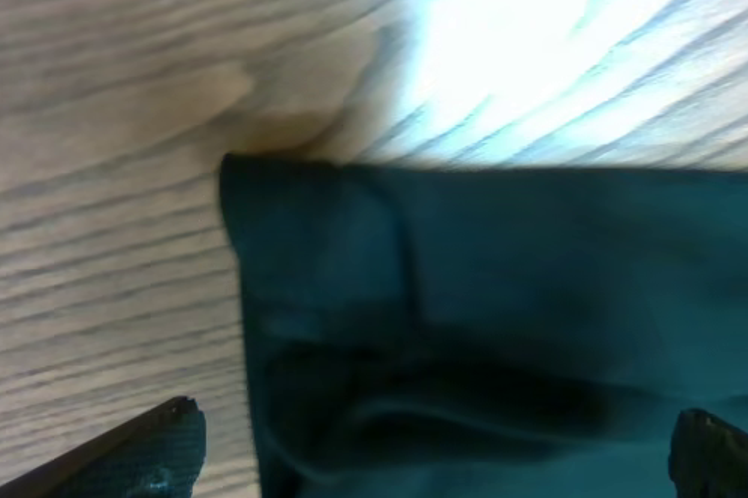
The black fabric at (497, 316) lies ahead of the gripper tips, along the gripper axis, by 64 mm.
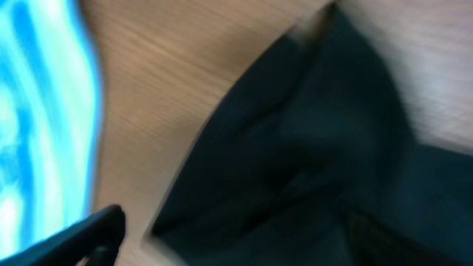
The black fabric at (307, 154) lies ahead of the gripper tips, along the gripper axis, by 70 mm.
